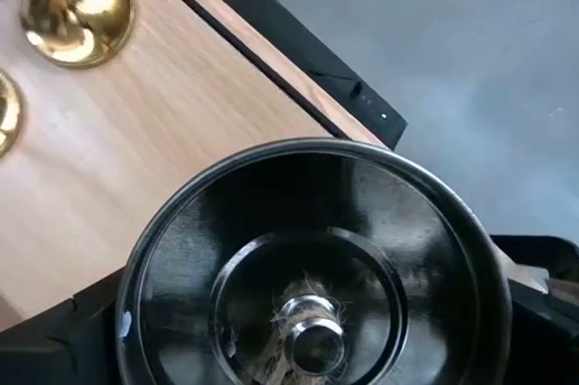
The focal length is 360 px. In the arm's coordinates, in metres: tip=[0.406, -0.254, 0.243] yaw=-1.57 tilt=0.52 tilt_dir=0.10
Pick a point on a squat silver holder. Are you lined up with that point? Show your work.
Squat silver holder: at (311, 273)
Going straight down, the gripper lands at: (304, 265)
Offset right in the image ~ 0.000 m
Offset up in the image ~ -0.001 m
Image right, in the arm's axes = (cos(yaw), sin(yaw)) = (cos(-1.57), sin(-1.57)) = (0.001, -1.000)
Image up, in the arm's axes = (-sin(yaw), cos(yaw)) = (1.000, 0.001)
Move = offset right * image right + offset up * image up = 0.000 * (0.001, -1.000) + (-0.001) * (1.000, 0.001) = (-0.001, 0.000) m
Goal = tip + move = (0.406, -0.254) + (-0.001, 0.000) = (0.405, -0.254) m
Distance to move = sqrt((-0.001)**2 + 0.000**2) = 0.001 m
Lined up (within 0.02 m)? 0.001 < 0.02, so yes
